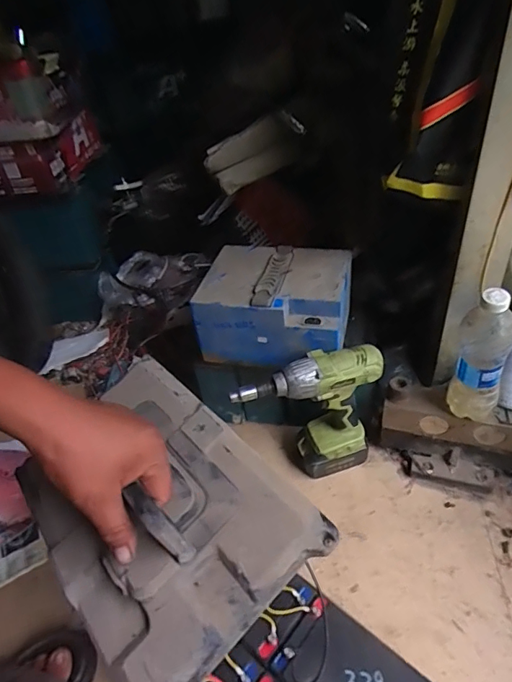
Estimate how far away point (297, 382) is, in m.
0.680
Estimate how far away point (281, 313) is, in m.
0.708
